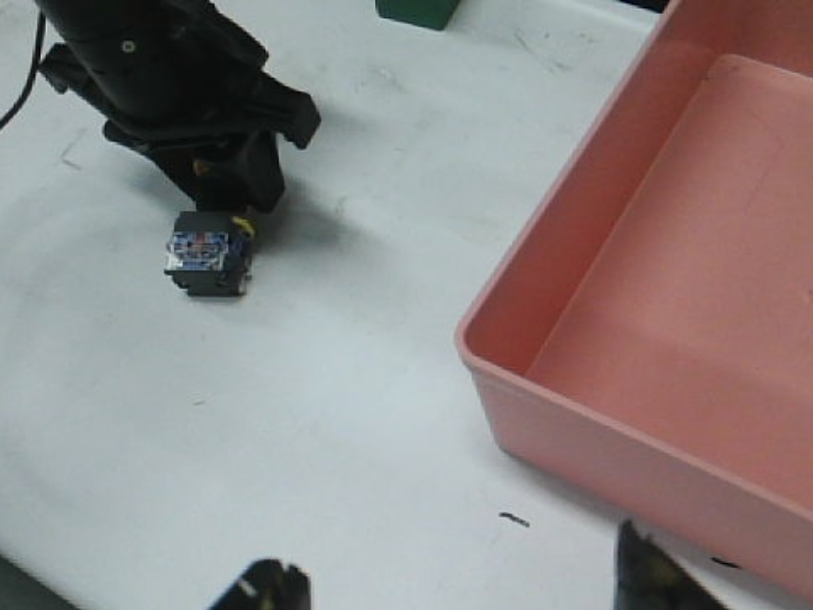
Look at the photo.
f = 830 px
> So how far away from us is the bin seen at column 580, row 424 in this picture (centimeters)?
around 32.1 centimeters
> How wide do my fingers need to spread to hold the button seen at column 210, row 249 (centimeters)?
around 4.4 centimeters
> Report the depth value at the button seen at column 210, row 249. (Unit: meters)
around 0.454 meters
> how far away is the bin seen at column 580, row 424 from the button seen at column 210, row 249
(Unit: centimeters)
around 24.1 centimeters
